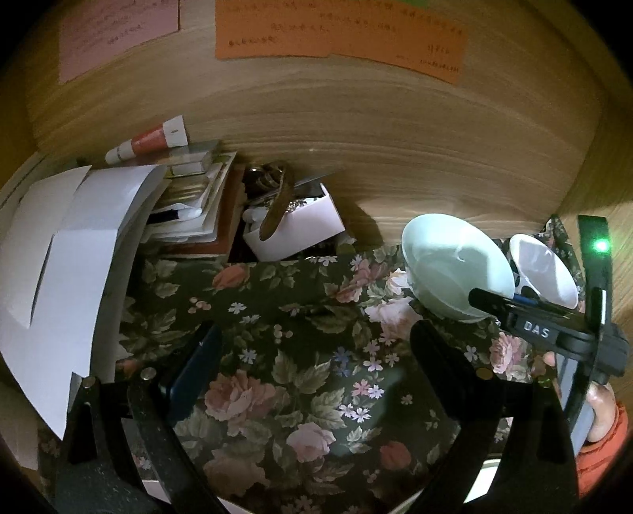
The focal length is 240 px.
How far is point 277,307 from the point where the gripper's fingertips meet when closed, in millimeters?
48

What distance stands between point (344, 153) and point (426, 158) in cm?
8.8

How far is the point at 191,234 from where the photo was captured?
12.2cm

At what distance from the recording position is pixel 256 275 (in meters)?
0.146

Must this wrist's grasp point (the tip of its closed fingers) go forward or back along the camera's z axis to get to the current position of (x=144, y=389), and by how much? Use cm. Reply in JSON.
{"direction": "back", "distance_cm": 7.7}

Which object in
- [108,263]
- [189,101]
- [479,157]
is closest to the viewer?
[108,263]

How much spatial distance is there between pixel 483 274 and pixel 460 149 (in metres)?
0.152

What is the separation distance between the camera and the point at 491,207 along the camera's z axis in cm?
27.2

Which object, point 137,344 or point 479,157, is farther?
point 479,157

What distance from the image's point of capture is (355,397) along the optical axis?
0.560ft

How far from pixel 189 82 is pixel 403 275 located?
29.1cm

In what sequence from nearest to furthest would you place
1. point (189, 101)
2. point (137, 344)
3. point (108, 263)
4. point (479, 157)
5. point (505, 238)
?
point (108, 263)
point (137, 344)
point (189, 101)
point (479, 157)
point (505, 238)

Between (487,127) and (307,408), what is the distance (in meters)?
0.319

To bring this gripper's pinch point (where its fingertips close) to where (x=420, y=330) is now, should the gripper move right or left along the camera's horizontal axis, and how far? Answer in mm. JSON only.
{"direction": "right", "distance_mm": 44}

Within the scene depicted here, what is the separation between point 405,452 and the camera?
0.447 feet

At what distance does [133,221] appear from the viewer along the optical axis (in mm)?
98

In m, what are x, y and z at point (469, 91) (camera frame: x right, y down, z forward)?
(0.145, -0.156, 0.156)

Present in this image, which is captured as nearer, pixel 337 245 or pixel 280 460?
pixel 280 460

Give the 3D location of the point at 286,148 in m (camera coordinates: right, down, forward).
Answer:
(-0.027, -0.096, 0.202)

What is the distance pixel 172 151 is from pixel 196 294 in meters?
0.131

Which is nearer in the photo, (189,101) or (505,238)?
(189,101)

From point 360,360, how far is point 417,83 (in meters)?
0.246

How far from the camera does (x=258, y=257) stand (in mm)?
185

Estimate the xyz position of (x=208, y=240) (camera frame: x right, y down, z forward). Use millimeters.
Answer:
(-64, -9, 134)

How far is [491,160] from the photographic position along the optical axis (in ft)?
0.705

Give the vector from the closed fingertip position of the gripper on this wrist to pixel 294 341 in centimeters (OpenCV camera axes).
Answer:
(-1.9, 4.0, 7.0)

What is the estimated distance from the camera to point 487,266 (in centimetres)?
24.5
